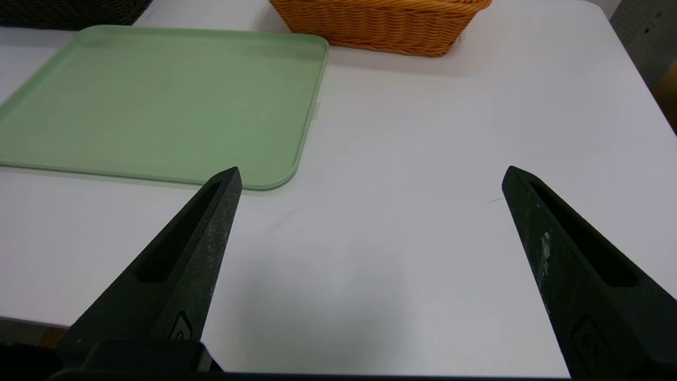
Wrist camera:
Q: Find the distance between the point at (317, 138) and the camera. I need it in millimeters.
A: Around 379 millimetres
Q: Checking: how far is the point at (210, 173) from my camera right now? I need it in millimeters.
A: Around 353 millimetres
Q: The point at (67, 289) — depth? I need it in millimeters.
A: Around 288 millimetres
